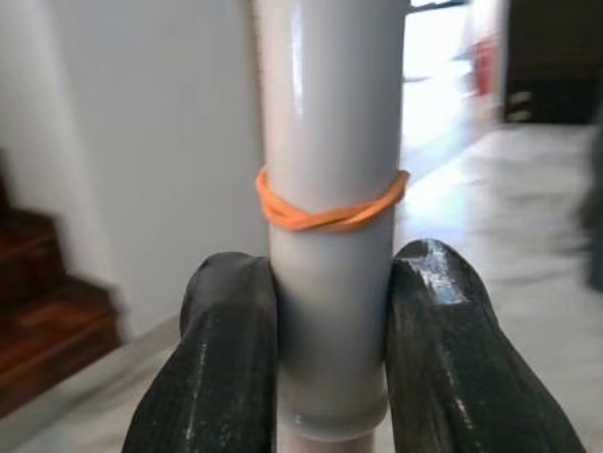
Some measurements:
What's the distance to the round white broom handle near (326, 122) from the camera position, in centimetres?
Around 7.4 centimetres.
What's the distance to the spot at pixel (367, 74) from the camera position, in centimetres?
Around 7.2 centimetres.
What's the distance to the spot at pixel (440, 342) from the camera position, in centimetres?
Around 7.2 centimetres.
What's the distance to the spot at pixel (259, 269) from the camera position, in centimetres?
Around 9.1 centimetres.
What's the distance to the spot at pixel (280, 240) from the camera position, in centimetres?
Around 8.5 centimetres.
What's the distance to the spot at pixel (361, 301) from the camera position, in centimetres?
Around 8.7 centimetres.
